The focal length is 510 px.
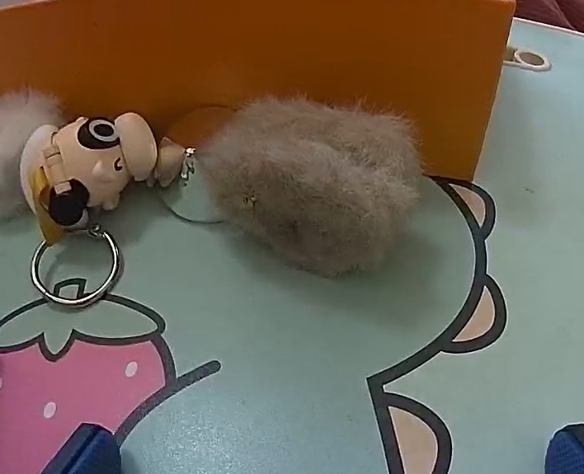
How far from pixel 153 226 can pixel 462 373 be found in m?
0.103

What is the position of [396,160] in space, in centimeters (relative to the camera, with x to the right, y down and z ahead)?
(2.5, -1.8, 11.9)

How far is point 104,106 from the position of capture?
16.7cm

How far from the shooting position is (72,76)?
0.517 feet

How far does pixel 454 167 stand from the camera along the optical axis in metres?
0.162

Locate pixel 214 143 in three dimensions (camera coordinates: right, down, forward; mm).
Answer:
(-20, -24, 129)

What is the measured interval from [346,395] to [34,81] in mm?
149

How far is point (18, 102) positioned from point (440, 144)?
0.150 metres

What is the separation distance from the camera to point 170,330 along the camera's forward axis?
135 mm

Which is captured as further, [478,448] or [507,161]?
[507,161]

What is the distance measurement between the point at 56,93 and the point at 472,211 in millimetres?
149

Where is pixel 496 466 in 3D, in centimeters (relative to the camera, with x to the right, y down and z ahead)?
(4.7, 5.3, 10.3)

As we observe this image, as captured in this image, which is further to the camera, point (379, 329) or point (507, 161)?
point (507, 161)

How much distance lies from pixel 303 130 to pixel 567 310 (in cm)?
8.9

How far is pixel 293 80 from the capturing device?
5.78 inches

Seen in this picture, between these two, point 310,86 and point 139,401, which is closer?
point 139,401

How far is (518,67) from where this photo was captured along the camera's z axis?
0.217 meters

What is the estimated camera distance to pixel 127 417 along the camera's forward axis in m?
0.118

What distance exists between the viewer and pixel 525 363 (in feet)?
0.396

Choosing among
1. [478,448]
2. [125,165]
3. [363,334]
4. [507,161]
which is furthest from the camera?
[507,161]

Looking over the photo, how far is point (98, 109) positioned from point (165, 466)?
12.1 cm

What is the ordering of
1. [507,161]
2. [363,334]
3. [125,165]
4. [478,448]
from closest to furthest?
[478,448] → [363,334] → [125,165] → [507,161]

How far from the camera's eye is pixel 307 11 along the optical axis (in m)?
0.128
